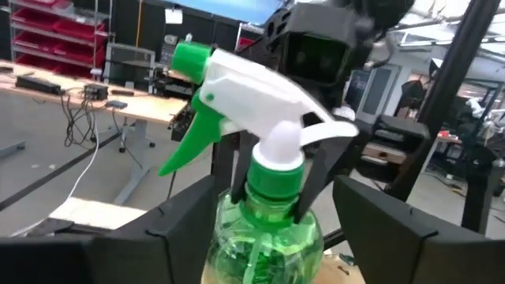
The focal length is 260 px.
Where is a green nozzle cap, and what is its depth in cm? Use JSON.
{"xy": [192, 54], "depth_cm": 10.7}
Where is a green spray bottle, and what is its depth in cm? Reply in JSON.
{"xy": [265, 251], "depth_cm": 14.3}
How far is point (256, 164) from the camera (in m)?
0.133
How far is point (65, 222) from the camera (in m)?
0.592
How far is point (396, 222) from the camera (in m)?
0.065
